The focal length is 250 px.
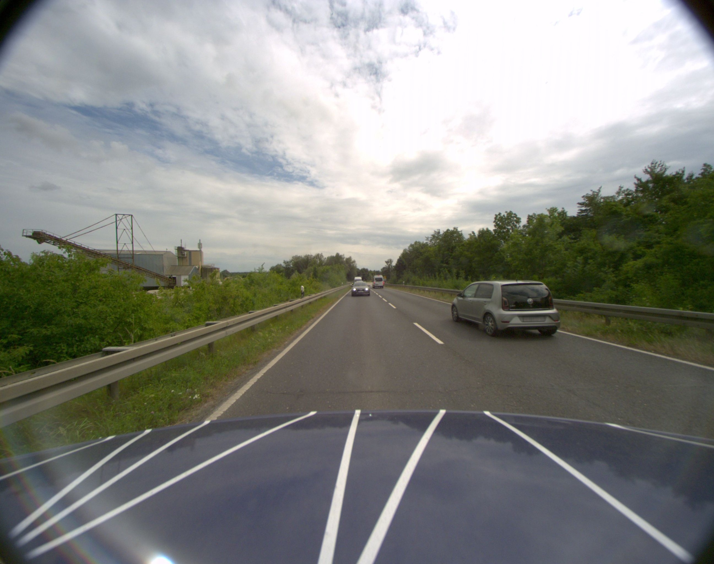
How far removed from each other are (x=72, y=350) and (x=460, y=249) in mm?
39918

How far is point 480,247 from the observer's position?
1334 inches

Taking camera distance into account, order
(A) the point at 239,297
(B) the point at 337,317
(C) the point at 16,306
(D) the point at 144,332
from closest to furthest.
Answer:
(C) the point at 16,306 < (D) the point at 144,332 < (A) the point at 239,297 < (B) the point at 337,317

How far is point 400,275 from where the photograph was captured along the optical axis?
5697 cm

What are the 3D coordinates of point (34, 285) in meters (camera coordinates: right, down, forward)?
(-5.08, 0.02, 3.93)

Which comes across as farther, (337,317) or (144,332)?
(337,317)

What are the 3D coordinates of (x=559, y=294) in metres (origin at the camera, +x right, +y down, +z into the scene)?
(3.78, 0.19, 4.71)

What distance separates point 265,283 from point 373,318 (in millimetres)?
7870

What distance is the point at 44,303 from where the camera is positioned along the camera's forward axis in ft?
12.8

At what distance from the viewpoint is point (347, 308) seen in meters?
14.9

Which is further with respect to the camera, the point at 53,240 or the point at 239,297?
the point at 53,240

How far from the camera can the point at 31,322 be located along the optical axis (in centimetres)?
358

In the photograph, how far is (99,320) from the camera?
393 cm

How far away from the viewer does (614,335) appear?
4.41 m

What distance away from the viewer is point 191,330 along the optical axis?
24.6 feet

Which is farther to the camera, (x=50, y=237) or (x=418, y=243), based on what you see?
(x=418, y=243)

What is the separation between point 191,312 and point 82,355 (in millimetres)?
4122

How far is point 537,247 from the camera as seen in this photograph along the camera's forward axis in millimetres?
15293

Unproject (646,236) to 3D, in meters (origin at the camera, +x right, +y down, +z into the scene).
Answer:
(19.33, -3.21, 16.80)

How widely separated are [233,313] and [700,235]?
1517 cm

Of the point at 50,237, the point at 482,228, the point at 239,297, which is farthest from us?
the point at 50,237

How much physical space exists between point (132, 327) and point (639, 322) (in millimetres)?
10967

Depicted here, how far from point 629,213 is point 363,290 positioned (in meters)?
22.0
